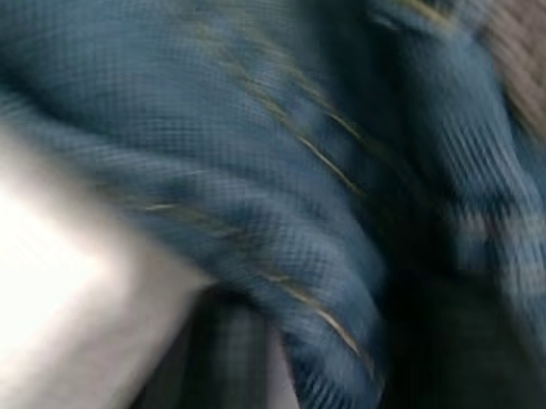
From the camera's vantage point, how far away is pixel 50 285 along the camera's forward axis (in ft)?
0.272

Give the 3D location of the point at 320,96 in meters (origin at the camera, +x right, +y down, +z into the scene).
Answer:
(0.007, -0.016, 0.092)

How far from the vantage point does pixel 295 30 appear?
0.092 metres

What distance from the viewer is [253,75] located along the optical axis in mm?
89

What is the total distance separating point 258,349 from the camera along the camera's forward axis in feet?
0.230

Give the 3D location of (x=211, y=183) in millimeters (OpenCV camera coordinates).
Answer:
(-8, -3, 79)

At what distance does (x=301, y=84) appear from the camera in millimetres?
91

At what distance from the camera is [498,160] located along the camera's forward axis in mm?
86

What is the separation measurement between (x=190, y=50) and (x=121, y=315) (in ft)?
0.123

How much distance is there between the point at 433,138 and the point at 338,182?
0.049 ft

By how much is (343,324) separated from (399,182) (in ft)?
0.081

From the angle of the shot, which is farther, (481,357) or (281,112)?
(281,112)

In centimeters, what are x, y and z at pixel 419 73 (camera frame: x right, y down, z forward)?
(2.1, -1.9, 8.7)

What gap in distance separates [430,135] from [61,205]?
52 mm

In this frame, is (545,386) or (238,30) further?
(238,30)

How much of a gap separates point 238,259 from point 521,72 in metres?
0.051

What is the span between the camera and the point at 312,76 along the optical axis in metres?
0.092

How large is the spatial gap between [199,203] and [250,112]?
0.017 m

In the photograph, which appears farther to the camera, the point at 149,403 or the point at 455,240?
the point at 455,240

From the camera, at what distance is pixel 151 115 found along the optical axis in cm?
8.0

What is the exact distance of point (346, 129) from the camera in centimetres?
9.2
